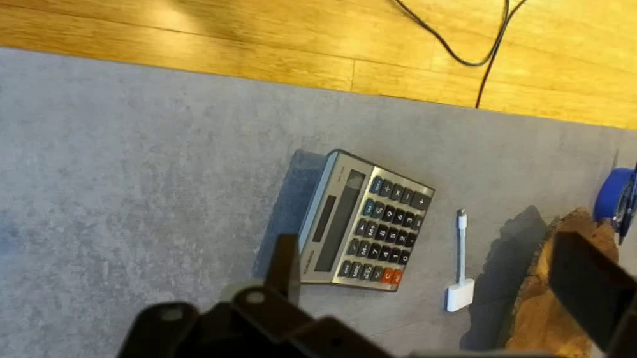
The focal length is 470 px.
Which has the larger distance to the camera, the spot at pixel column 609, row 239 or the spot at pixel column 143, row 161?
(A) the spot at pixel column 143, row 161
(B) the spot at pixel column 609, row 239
(B)

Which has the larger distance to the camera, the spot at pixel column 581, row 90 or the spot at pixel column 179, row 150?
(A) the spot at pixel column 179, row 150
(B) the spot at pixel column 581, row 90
(B)

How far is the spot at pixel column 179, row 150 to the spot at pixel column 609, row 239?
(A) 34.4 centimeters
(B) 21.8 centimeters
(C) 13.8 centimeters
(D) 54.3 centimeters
(D)

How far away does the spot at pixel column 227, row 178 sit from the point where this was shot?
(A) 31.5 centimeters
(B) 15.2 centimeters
(A)

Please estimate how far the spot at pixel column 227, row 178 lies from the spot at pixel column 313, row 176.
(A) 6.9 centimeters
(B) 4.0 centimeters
(A)

